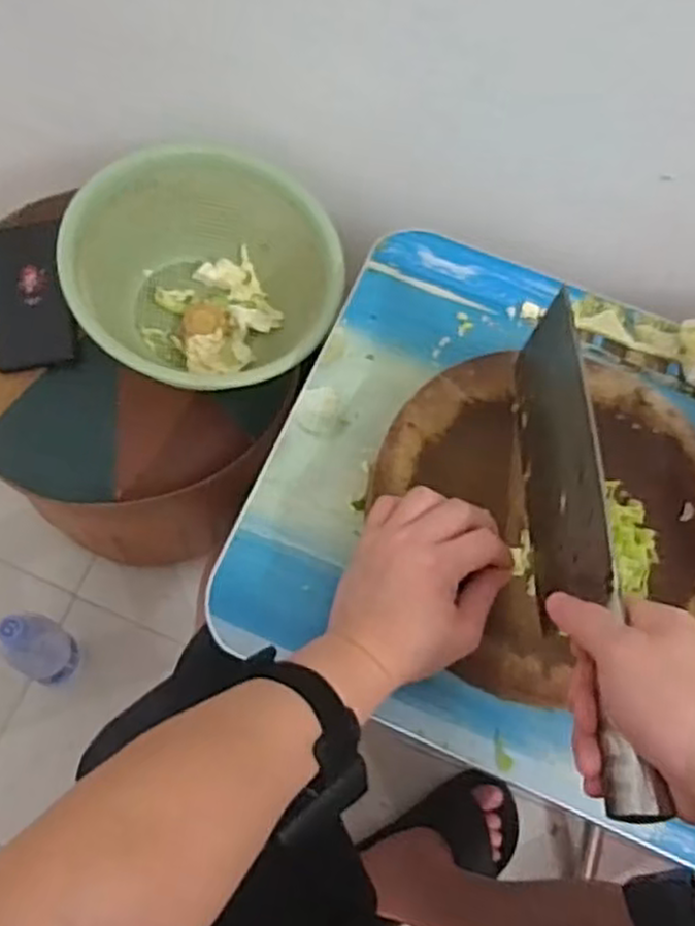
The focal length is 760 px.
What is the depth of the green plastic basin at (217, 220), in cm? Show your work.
Edges: (56, 270), (346, 270)
True span ~ 25.9 cm
Span in pixels = 346 - 56 = 290 px
Depth = focal length * true span / span in pixels = 760 * 25.9 / 290 = 67.9 cm
